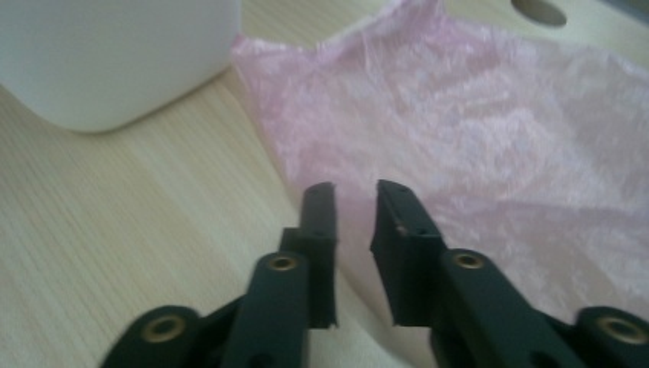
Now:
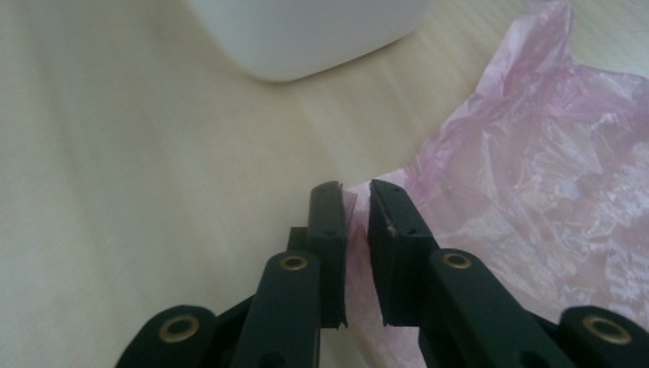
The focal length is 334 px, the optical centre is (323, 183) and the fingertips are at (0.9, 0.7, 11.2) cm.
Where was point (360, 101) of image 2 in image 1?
[189, 131]
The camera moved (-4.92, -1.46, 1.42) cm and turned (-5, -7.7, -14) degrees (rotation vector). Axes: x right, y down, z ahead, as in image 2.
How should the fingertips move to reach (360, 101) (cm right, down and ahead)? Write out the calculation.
In image 1: (189, 131)
Lens distortion: small
Without the rotation = (189, 131) rotated by (5, 7.7, 14) degrees = (256, 79)
Parallax in x = 256 - 360 = -104 px
Pixels from centre = 256 - 323 = -67 px
Depth = (focal length * move right - pixels from centre * move ahead) / parallax = (334 * (-4.92) - (-67) * 1.42) / (-104) = (-1643.28 - (-95.14)) / (-104) = -1548.14 / (-104) = 14.9 cm
Right of the camera = (x - centre x) * depth / focal length = (360 - 323) * 14.9 / 334 = 1.7 cm
Down from the camera = (y - centre y) * depth / focal length = (101 - 183) * 14.9 / 334 = -3.7 cm
From the fingertips = (right, down, depth) - fingertips = (1.7, -3.7, 14.9) - (0.9, 0.7, 11.2) = (0.8, -4.4, 3.7) cm
Between the fingers? no
